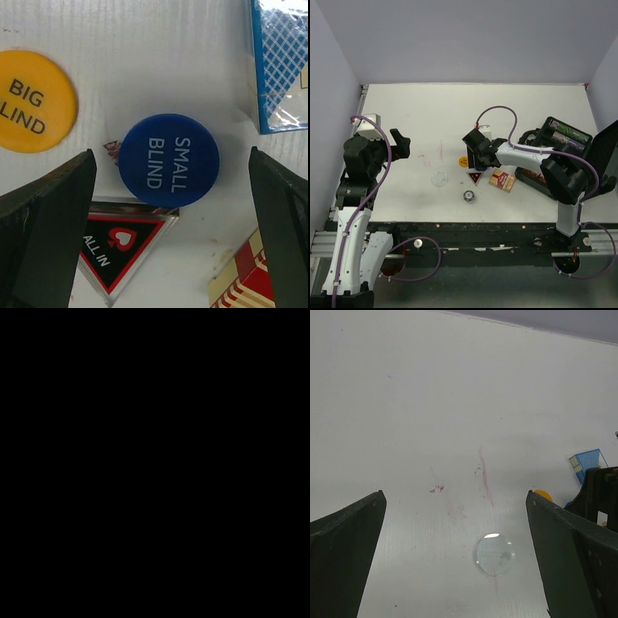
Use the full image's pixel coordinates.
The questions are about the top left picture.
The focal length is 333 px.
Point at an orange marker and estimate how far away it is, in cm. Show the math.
Location: (22, 101)
Endpoints: (22, 50), (22, 153)
Span in pixels = 153 - 50 = 103 px
Actual span ≈ 4.9 cm
Depth = focal length × actual span / span in pixels = 333 × 4.9 / 103 = 15.8 cm
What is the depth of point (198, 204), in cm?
17.0
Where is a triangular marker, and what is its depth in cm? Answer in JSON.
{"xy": [116, 245], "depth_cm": 17.0}
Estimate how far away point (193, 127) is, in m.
0.150
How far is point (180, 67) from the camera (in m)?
0.149
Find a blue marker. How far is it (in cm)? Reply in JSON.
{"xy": [170, 159], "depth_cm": 15.4}
